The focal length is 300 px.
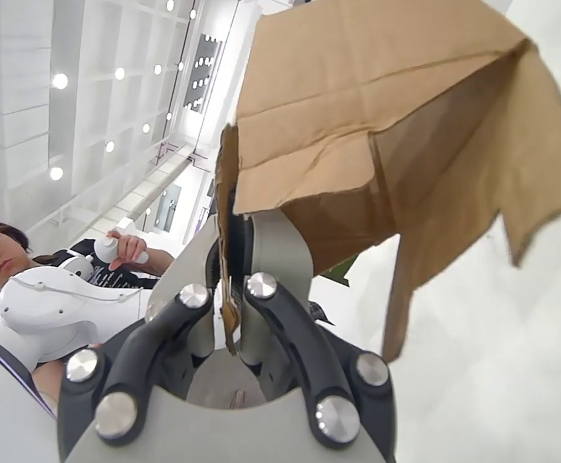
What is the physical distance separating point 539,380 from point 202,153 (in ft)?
20.136

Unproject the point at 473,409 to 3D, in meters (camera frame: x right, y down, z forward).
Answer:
(0.184, 0.169, 0.295)

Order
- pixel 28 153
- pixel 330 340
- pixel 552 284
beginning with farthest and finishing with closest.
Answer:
pixel 28 153
pixel 552 284
pixel 330 340

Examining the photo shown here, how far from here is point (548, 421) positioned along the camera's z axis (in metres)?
0.231

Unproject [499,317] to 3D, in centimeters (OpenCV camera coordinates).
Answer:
(21.1, 8.2, 30.0)

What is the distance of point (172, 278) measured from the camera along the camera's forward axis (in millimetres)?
96

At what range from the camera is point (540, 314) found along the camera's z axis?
0.264m

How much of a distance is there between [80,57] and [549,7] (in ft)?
15.833

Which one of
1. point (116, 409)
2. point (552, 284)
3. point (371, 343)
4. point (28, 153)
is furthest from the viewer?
point (28, 153)

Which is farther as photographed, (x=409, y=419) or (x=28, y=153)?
(x=28, y=153)

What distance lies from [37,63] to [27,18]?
50.7 centimetres

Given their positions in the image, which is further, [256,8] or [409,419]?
[256,8]

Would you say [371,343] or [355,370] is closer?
[355,370]

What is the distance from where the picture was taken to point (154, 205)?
5.629 metres

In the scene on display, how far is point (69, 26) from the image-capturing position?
324.0 centimetres

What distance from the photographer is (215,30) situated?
5023 mm

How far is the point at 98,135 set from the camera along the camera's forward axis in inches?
169.30

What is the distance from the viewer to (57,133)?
12.206 feet

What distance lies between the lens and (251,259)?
106mm

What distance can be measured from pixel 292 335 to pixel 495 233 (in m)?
0.343

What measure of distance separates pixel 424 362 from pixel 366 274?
0.209m

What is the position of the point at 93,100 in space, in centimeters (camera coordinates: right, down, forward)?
(-280.9, -198.6, 394.1)

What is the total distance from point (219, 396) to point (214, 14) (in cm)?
615.7
